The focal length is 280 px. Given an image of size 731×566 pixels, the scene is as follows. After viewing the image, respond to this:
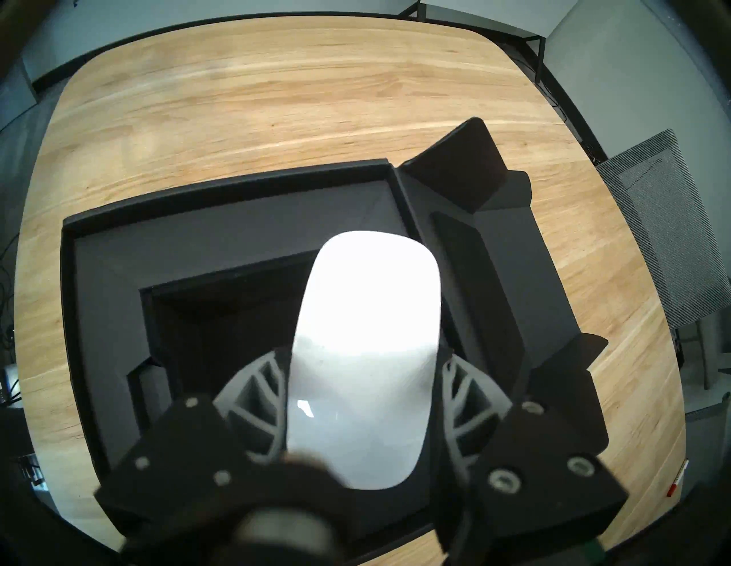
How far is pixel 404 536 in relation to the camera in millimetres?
126

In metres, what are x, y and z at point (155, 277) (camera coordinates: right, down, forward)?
(-0.111, 0.001, 0.138)

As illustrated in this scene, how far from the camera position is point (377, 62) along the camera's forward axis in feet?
1.460

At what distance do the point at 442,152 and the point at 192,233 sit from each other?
17.3 centimetres

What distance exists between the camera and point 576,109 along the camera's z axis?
5.994 feet

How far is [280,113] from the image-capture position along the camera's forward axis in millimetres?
364

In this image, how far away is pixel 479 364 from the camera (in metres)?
0.172

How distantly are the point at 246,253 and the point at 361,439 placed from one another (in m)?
0.113

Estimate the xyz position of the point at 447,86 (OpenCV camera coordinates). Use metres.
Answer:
(0.158, -0.350, 0.473)

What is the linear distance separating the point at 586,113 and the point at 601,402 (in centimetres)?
241.7

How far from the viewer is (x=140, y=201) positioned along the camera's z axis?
13.9cm

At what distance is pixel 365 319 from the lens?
0.354 feet

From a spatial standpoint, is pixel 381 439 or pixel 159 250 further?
pixel 159 250

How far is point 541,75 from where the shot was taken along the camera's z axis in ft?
6.434

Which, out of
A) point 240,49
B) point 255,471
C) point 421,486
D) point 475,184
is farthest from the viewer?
point 240,49

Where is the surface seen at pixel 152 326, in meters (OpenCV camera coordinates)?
(-0.112, 0.027, 0.135)

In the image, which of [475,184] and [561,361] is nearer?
[475,184]

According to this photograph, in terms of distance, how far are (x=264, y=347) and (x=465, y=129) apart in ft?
0.710

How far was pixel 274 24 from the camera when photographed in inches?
16.51

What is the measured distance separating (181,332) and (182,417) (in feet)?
0.413

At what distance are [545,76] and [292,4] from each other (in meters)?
2.027

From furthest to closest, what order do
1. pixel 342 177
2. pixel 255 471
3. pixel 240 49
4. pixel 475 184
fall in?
pixel 240 49 → pixel 475 184 → pixel 342 177 → pixel 255 471
